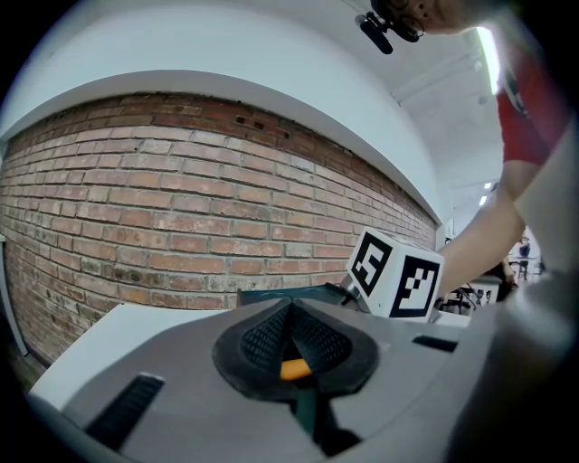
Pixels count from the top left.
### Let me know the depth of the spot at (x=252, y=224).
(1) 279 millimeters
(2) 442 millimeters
(2) 442 millimeters

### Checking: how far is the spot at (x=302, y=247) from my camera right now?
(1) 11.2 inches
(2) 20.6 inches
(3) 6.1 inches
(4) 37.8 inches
(2) 20.6 inches

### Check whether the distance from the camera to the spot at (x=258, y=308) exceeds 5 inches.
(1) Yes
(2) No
(2) No

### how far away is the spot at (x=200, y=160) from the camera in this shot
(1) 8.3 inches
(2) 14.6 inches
(2) 14.6 inches

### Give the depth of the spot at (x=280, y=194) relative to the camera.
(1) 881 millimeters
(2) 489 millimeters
(2) 489 millimeters

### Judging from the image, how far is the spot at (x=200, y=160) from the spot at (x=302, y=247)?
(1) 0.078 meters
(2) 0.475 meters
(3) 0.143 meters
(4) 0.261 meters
(2) 0.475 meters

